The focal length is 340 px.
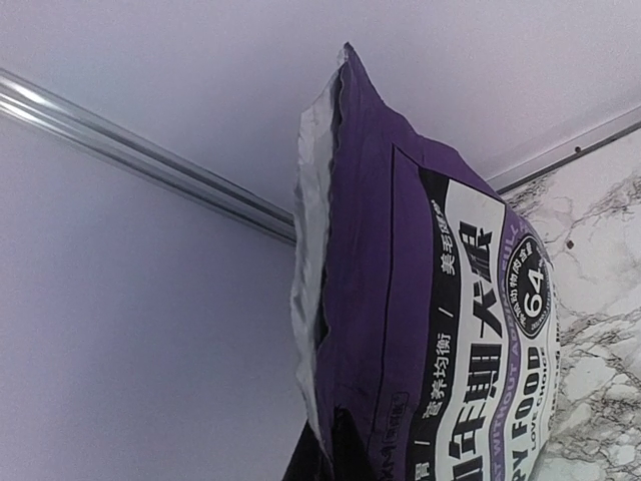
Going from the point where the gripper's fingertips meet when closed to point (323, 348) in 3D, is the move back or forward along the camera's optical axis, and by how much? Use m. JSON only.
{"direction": "back", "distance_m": 0.019}

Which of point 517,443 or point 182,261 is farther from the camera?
point 182,261

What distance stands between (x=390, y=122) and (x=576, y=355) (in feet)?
1.078

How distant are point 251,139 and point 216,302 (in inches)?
7.29

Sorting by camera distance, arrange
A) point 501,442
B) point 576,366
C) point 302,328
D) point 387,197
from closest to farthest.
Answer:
point 302,328 → point 387,197 → point 501,442 → point 576,366

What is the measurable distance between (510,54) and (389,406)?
0.330 meters

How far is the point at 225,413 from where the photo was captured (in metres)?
0.318

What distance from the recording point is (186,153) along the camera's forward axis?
357mm

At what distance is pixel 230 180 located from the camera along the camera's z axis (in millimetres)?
403

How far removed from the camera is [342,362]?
91 mm

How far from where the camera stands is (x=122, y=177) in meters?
0.325

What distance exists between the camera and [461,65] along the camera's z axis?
0.910 feet

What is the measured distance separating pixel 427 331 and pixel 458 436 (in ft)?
0.176

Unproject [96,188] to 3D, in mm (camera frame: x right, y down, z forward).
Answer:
(-243, -62, 296)

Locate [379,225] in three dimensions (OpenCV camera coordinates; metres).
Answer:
(0.017, -0.007, 0.109)

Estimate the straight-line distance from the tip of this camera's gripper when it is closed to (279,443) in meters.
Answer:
0.314

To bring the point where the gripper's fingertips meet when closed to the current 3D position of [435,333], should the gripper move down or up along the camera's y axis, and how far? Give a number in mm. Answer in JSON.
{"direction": "up", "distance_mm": 22}

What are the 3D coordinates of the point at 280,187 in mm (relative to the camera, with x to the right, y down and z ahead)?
(-59, -76, 424)

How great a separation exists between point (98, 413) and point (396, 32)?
16.53 inches

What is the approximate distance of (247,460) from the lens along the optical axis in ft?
1.016

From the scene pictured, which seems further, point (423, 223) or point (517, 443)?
point (517, 443)

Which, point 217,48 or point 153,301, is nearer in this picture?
point 217,48

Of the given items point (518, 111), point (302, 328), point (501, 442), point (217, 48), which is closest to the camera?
point (302, 328)

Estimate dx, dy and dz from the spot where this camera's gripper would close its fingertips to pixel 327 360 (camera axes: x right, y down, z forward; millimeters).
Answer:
(-1, -26, -15)

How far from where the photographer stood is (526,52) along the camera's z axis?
10.08 inches

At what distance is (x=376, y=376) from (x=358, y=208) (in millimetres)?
52

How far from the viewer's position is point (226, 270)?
39.4 cm
